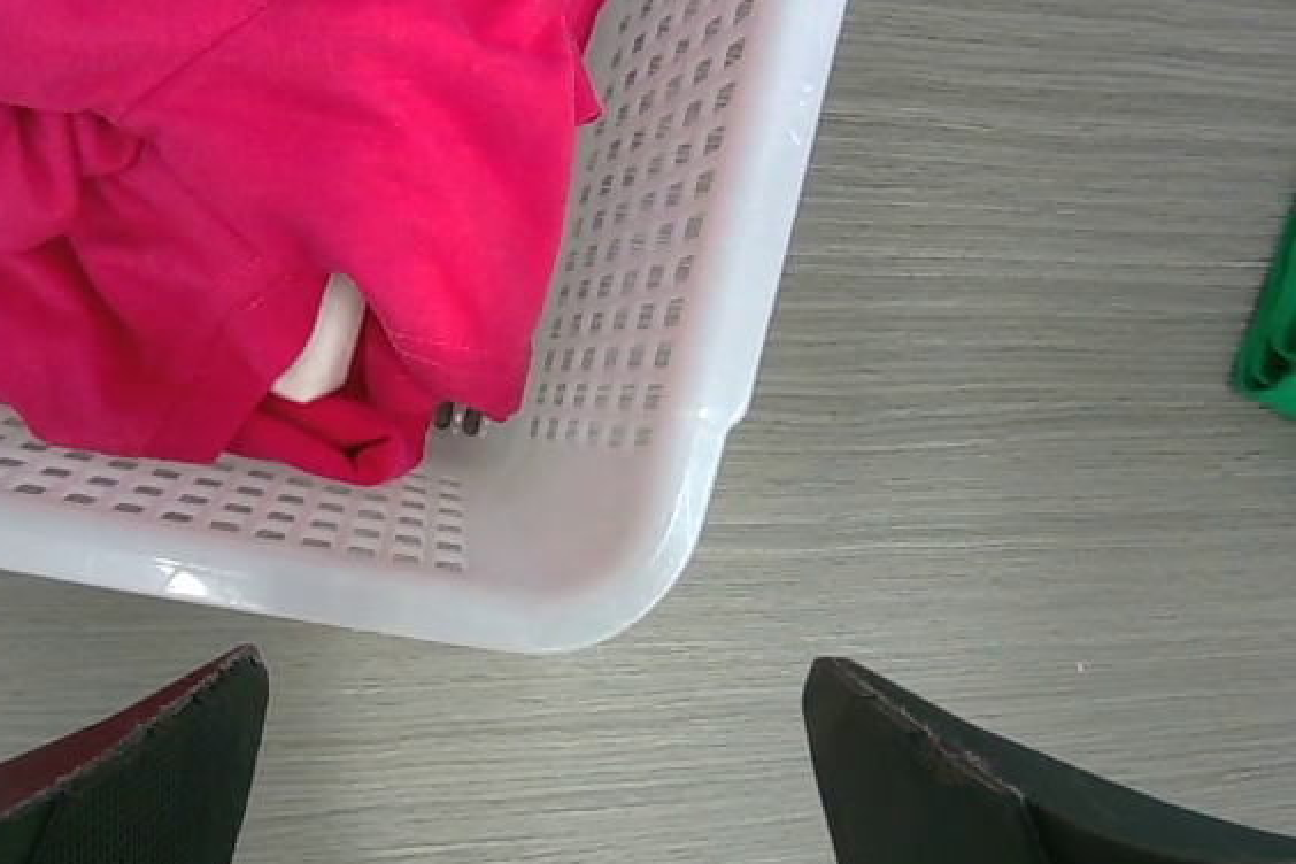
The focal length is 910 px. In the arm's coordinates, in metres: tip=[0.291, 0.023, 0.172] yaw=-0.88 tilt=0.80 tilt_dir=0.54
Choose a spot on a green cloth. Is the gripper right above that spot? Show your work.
Green cloth: pixel (1262, 382)
Spot straight below the gripper: (507, 615)
Gap right in the picture ~ 0.304 m
Gap up in the picture ~ 0.068 m
Picture right, in the arm's axes = (cos(yaw), sin(yaw)) = (cos(-0.88), sin(-0.88)) = (0.637, -0.771)
Picture up, in the arm's axes = (-sin(yaw), cos(yaw)) = (0.771, 0.637)
Move = gap right * picture right + gap up * picture up = 0.304 * (0.637, -0.771) + 0.068 * (0.771, 0.637) = (0.246, -0.191) m
Target = tip + move = (0.291, 0.023) + (0.246, -0.191) = (0.537, -0.168) m
Distance to move = sqrt(0.246**2 + (-0.191)**2) = 0.311 m
Lined up (within 0.02 m)? 0.311 >= 0.02, so no
